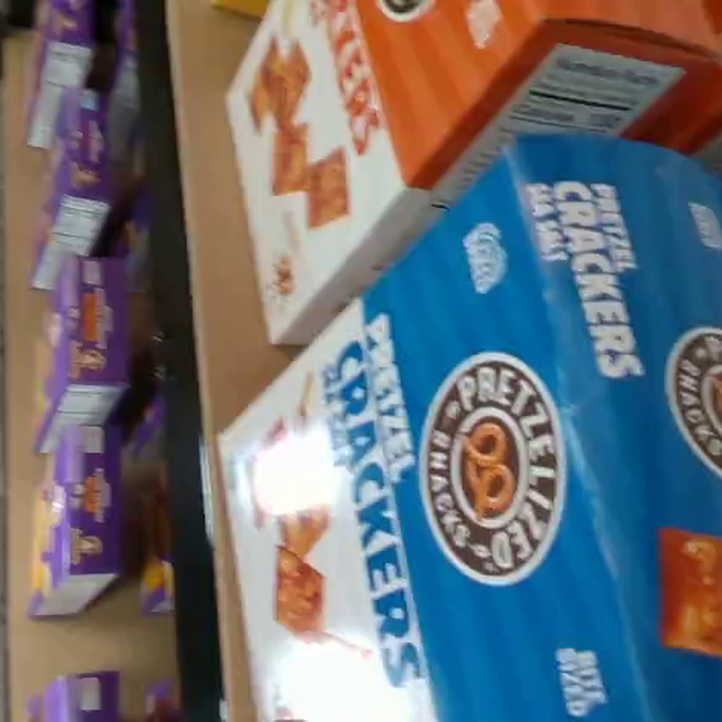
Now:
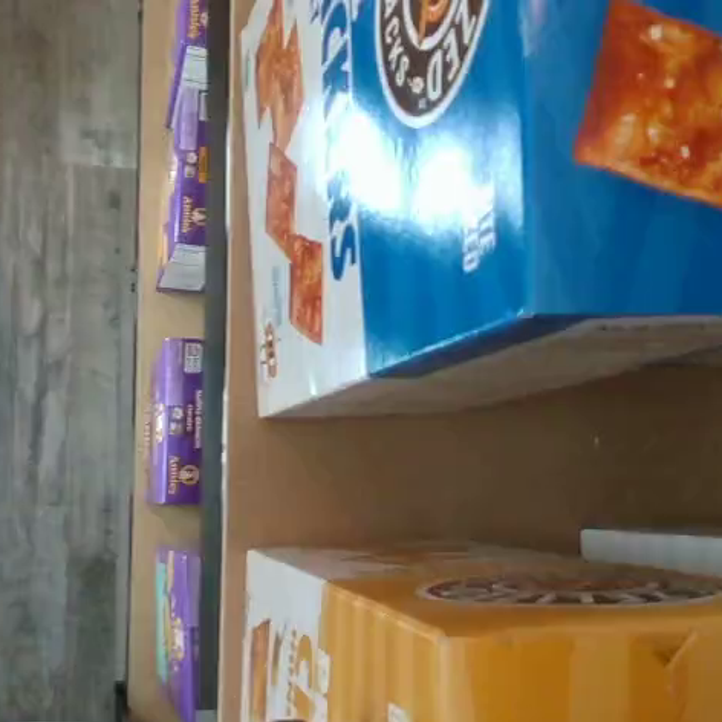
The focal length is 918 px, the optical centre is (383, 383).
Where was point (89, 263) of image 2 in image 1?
out of view
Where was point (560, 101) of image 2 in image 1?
[642, 602]
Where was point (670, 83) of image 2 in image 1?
[707, 580]
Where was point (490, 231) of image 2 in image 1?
[597, 690]
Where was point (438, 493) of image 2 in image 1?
out of view
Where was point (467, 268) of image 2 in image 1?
[574, 712]
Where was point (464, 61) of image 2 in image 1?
[537, 551]
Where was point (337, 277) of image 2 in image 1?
[396, 684]
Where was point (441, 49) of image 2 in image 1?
[506, 532]
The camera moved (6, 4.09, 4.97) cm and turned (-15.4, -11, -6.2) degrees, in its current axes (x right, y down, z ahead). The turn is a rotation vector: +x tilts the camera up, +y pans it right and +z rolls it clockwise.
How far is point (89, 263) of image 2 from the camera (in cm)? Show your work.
In image 1: out of view, so can't triangulate
Depth: about 102.6 cm
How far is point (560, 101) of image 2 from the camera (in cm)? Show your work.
In image 1: (642, 602)
Lens distortion: small
Without the rotation = (642, 602) rotated by (15.4, 11, 6.2) degrees = (821, 395)
Shift in y = 395 - 101 = 294 px
Pixels from centre = 395 - 383 = 12 px
Depth = (focal length * move down - pixels from centre * move ahead) / shift = (918 * 4.09 - 12 * 4.97) / 294 = (3754.62 - 59.64) / 294 = 3694.98 / 294 = 12.6 cm
